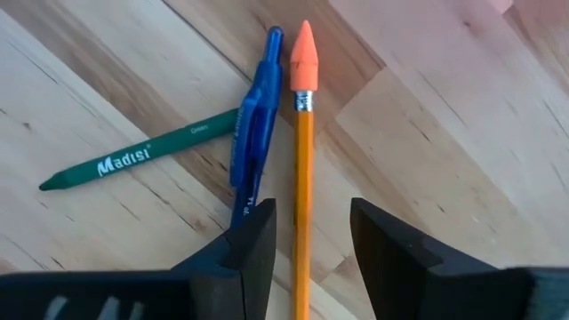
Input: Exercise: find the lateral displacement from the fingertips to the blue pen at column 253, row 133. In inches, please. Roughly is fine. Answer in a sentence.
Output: Measured left/right from the fingertips, the blue pen at column 253, row 133 sits 1 inch to the left.
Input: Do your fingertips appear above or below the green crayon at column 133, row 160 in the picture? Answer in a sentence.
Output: The fingertips appear below the green crayon at column 133, row 160 in the picture.
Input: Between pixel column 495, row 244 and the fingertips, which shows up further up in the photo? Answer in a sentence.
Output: The fingertips are further up in the photo.
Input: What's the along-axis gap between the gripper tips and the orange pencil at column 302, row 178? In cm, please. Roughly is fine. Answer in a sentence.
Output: The forward offset of the orange pencil at column 302, row 178 from the gripper's fingertips along the gripper's pointing direction is 1 centimetre.
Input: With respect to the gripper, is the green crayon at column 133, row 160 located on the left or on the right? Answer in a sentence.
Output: Relative to the end effector, the green crayon at column 133, row 160 falls on the left.
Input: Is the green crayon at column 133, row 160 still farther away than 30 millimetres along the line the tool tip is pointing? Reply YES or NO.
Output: NO
